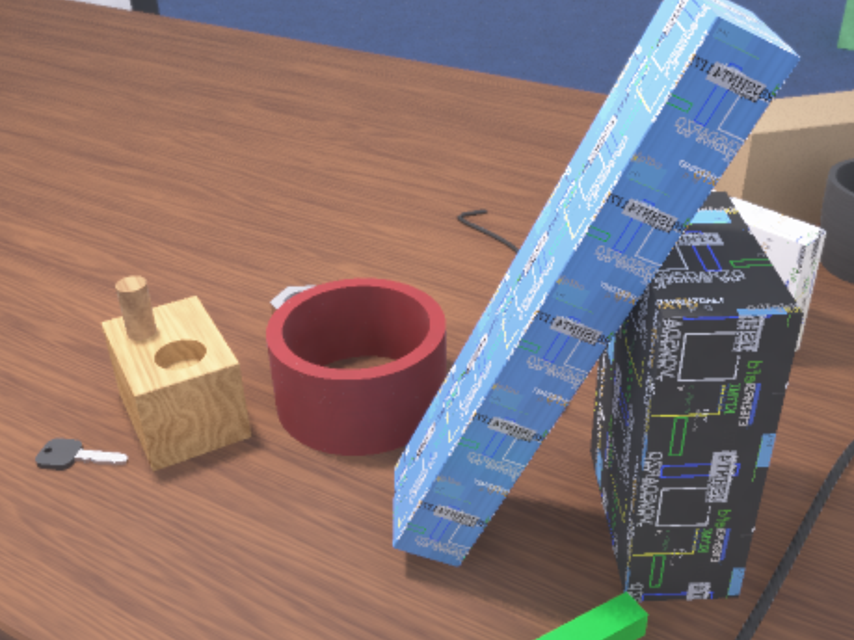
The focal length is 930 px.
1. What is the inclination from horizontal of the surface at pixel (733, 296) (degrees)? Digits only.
0
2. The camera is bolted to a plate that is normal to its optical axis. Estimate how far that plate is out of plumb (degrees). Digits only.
34
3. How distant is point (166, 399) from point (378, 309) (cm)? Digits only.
12.8
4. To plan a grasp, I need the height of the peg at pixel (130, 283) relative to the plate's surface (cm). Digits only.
2.9
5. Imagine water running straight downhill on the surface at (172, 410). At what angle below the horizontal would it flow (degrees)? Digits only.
90
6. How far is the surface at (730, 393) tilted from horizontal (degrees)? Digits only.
90
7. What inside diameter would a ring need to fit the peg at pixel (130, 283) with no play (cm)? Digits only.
1.5
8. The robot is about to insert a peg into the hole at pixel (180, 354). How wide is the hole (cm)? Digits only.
2.5
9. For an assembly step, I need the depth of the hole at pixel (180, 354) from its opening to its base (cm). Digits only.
1.2
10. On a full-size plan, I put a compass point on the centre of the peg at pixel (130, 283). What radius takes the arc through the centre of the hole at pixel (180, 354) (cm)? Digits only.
3.1
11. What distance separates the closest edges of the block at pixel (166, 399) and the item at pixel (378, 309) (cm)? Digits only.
1.7
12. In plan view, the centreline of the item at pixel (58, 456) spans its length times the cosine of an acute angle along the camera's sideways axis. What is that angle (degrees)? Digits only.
10
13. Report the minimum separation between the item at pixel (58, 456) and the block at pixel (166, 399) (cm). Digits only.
0.9
